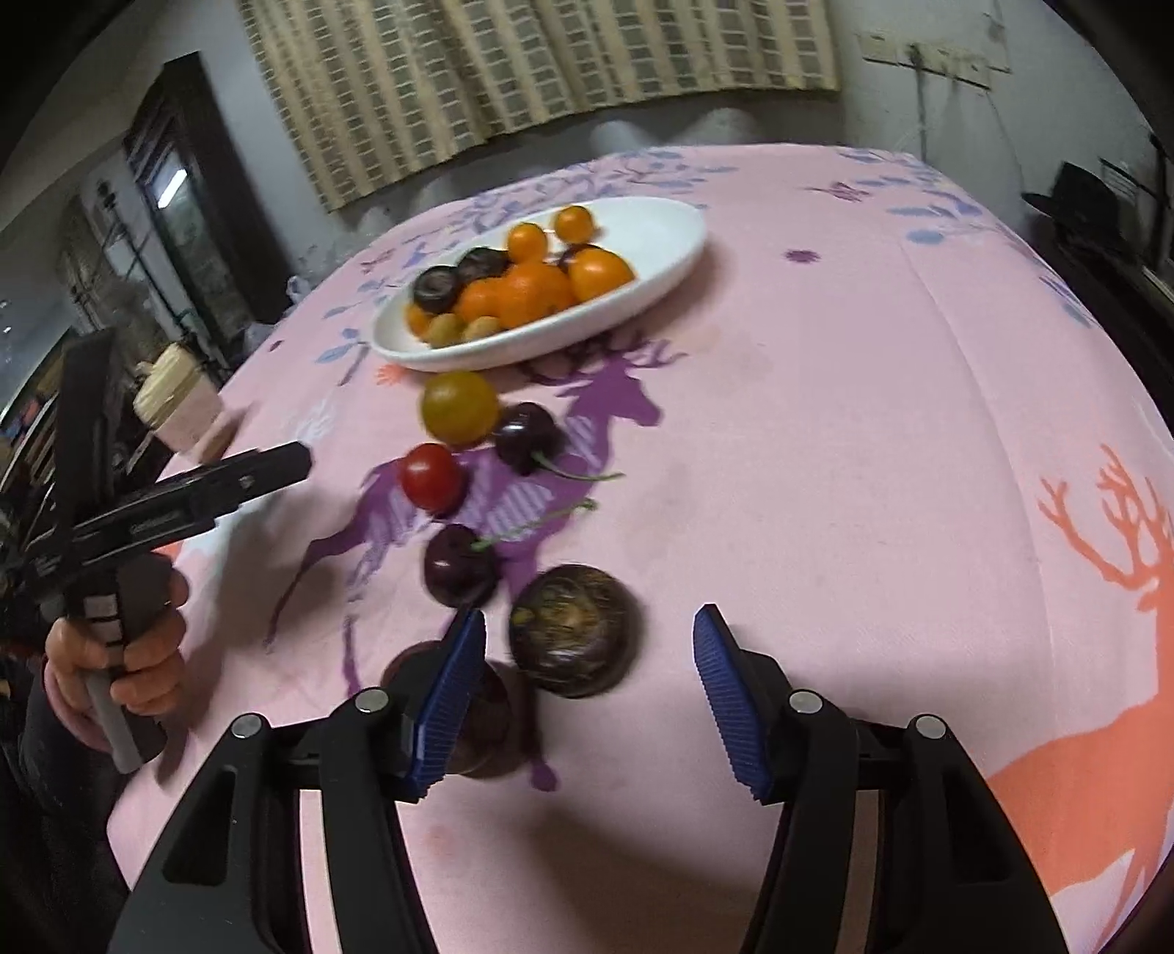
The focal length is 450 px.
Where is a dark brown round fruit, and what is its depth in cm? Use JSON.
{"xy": [577, 632], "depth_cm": 12.5}
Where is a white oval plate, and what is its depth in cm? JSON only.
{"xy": [661, 228], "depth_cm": 30.5}
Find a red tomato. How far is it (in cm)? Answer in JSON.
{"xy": [434, 478], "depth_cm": 18.6}
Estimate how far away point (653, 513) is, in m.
0.17
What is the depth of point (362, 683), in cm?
15.3
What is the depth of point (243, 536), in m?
0.24
